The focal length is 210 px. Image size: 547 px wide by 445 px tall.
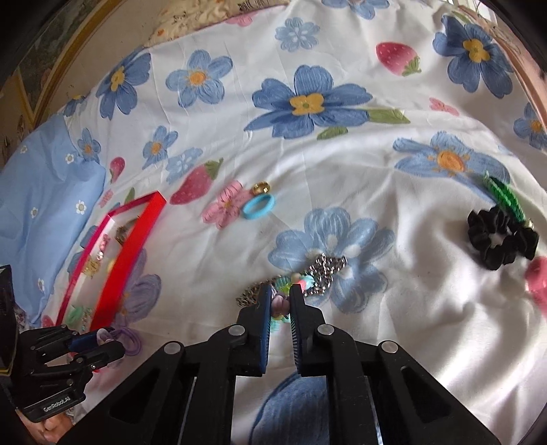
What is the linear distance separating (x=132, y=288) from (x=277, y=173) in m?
0.25

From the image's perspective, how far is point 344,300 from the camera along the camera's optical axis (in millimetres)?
143

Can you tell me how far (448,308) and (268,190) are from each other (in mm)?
228

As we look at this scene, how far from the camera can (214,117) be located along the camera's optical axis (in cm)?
46.4

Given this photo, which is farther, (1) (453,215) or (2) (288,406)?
(1) (453,215)

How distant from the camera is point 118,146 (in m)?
0.53

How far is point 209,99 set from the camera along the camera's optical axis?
1.430ft

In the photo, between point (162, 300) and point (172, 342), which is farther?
point (162, 300)

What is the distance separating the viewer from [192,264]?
0.723ft

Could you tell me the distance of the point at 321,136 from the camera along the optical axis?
30.9cm

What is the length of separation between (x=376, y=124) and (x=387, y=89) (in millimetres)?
168

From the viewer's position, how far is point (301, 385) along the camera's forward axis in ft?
0.34

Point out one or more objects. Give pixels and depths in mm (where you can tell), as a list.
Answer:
- green clip [504,195]
- colourful beaded chain bracelet [318,270]
- blue hair ring [259,206]
- gold ring [261,187]
- flowered sheet [308,154]: 276 mm
- light blue pillow [41,205]

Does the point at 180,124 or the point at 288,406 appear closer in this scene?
the point at 288,406

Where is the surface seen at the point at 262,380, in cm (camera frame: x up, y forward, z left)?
(-9.4, 11.3, 1.0)

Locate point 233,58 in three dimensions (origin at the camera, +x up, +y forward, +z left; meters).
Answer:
(0.439, 0.380, 0.109)

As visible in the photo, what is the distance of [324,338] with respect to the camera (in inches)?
2.85

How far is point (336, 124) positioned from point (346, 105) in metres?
0.08
